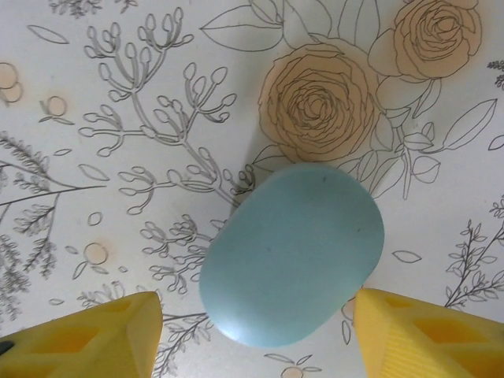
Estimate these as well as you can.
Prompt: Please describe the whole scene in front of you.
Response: I'm looking at a white surface covered in dark line drawings of leaves, sprigs and peach-coloured flowers. A smooth, pale-blue object with a rounded shape rests on it, near the middle of my view. Two yellow gripper fingers reach in from the bottom left and bottom right.

Prompt: The pale-blue charging case at column 295, row 236 is how far from the camera? Give it in cm.
Response: The pale-blue charging case at column 295, row 236 sits about 7.3cm away.

Prompt: how much to move the arm left or right and up or down so it lines up with the pale-blue charging case at column 295, row 236
Give it in cm.
Response: Slide 0.9cm to the right and 3.1cm up.

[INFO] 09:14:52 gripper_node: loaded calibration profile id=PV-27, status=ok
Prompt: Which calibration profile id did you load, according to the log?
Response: The log says I loaded calibration profile PV-27.

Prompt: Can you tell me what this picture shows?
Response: A smooth, pale-blue rounded object lies on a white surface printed with flowers and leafy sprigs, with the yellow fingers of my gripper at the lower corners.

